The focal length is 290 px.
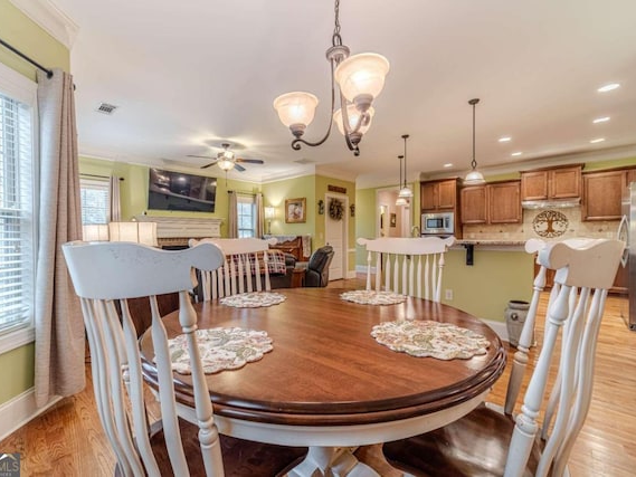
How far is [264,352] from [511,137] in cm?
519

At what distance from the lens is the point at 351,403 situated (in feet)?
2.05

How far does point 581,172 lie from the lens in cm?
549

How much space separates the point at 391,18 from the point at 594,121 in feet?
12.1

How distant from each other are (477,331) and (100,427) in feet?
7.00

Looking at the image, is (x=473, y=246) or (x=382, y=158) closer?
(x=473, y=246)

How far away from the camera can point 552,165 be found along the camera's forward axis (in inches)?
227

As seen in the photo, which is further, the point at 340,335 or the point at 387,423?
the point at 340,335

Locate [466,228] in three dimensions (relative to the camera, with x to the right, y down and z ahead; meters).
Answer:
(3.39, -0.23, 6.83)

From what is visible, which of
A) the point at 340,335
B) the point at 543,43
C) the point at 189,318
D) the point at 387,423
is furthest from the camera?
the point at 543,43

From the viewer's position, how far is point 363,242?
6.90ft

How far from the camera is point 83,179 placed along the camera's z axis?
4.74 metres

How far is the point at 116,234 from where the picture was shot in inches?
123

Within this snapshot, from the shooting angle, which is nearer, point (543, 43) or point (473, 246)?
point (543, 43)

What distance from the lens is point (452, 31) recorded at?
214 centimetres

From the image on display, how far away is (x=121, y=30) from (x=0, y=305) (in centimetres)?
199

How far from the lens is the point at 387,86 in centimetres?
292

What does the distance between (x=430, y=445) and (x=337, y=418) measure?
1.61 ft

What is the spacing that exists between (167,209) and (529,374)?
6178mm

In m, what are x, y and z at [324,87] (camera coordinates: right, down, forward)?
(0.06, -1.52, 2.93)

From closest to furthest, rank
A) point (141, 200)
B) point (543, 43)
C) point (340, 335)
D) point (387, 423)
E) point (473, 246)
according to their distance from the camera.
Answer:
point (387, 423)
point (340, 335)
point (543, 43)
point (473, 246)
point (141, 200)

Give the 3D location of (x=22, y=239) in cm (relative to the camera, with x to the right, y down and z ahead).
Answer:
(-185, 1, 174)

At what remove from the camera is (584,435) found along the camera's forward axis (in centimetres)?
167
